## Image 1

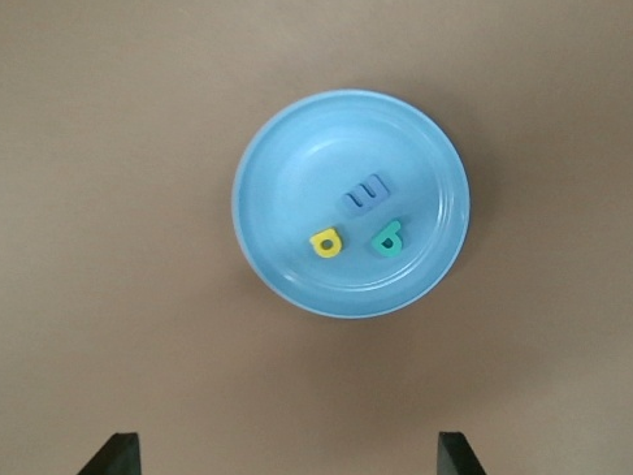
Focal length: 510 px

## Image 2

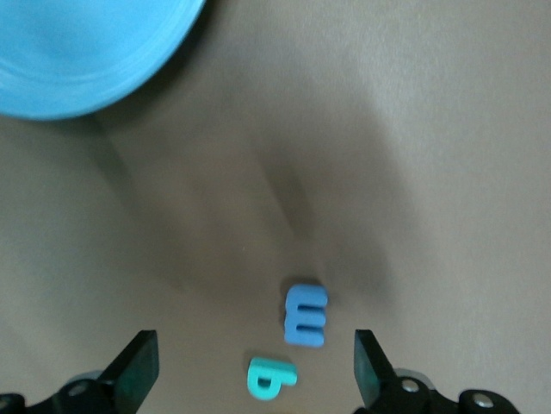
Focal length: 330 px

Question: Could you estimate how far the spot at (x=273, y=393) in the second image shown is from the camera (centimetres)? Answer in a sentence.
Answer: Measured from the camera, the spot at (x=273, y=393) in the second image shown is 21.6cm away.

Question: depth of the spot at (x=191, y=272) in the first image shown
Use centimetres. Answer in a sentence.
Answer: Along the camera's viewing axis, the spot at (x=191, y=272) in the first image shown is 47.8cm out.

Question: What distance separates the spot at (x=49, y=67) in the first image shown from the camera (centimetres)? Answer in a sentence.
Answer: Along the camera's viewing axis, the spot at (x=49, y=67) in the first image shown is 42.7cm out.

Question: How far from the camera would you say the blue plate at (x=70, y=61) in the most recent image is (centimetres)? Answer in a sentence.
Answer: In camera coordinates, the blue plate at (x=70, y=61) in the most recent image has a depth of 16.7cm.

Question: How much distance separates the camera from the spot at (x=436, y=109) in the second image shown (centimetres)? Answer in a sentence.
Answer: The spot at (x=436, y=109) in the second image shown appears at a camera distance of 16.0cm.

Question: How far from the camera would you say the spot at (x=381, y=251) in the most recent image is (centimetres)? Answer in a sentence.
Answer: The camera is separated from the spot at (x=381, y=251) in the most recent image by 18.5cm.

